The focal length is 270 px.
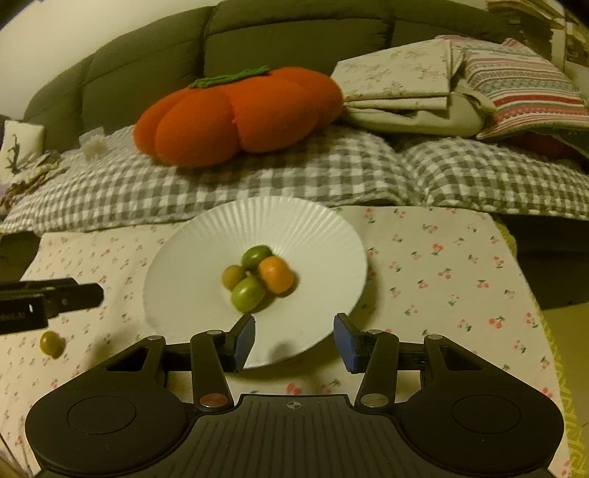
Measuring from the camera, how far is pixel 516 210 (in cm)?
30.9

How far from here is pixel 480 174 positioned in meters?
0.321

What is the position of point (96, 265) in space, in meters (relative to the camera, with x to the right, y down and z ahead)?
(-0.288, 0.016, 0.323)

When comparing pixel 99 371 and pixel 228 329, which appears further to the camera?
pixel 228 329

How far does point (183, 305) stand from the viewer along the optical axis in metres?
0.237

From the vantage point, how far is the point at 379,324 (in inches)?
8.87

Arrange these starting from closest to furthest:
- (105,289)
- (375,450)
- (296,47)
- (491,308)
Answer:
(375,450)
(491,308)
(105,289)
(296,47)

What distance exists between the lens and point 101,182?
0.389m

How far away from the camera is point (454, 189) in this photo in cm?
31.3

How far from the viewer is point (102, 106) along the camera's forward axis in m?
0.730

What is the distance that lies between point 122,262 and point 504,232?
53.1 centimetres

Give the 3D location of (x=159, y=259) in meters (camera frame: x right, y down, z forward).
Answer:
(-0.141, 0.004, 0.261)

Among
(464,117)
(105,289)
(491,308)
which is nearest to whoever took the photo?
(491,308)

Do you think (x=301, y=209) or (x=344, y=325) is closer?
(x=344, y=325)

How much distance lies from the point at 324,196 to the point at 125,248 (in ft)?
0.942

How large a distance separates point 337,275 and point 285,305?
0.053 metres

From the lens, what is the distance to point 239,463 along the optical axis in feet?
0.126

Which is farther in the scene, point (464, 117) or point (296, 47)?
point (296, 47)

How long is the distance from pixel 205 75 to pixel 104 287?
0.749 metres

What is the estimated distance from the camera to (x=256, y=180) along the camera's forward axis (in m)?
0.356

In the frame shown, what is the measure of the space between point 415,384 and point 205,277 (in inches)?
8.59

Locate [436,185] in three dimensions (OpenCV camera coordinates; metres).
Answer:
(0.190, -0.094, 0.329)

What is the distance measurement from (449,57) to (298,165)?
38.8cm
